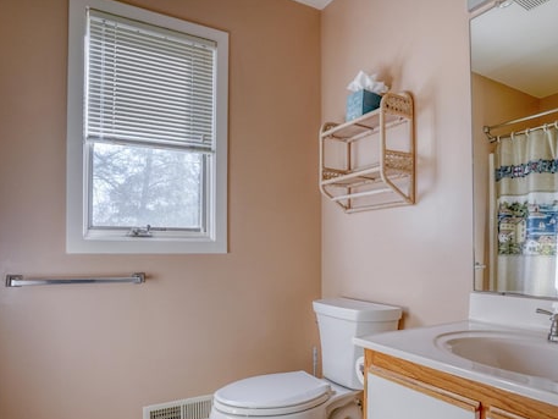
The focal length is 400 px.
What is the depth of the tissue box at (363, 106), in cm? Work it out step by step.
Endpoints: (346, 105), (380, 105)
True span ~ 15.1 cm
Span in the image = 380 - 346 = 34 px
Depth = focal length * true span / span in the image = 400 * 15.1 / 34 = 177.6 cm
